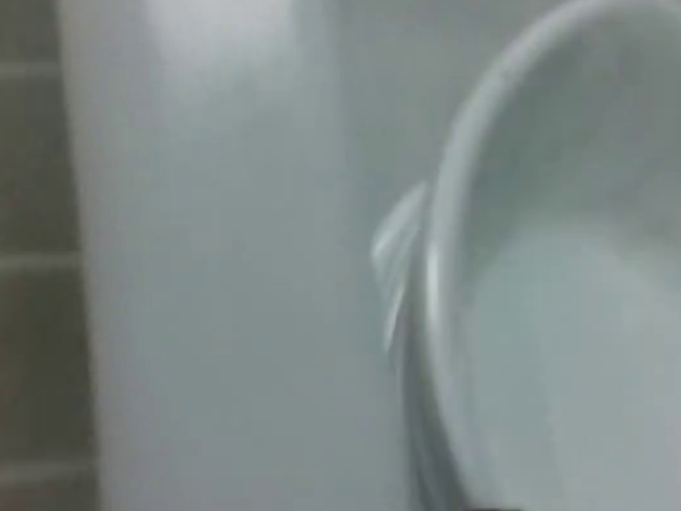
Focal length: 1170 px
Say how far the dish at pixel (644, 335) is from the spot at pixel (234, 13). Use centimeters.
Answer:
9.8 centimeters
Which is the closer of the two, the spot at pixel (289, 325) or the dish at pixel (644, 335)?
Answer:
The spot at pixel (289, 325)
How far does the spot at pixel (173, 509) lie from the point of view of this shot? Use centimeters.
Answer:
12.3 centimeters
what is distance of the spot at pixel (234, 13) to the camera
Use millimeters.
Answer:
133 millimeters
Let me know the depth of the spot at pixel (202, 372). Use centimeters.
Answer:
12.6 centimeters
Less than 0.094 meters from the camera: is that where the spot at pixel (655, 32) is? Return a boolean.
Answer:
False
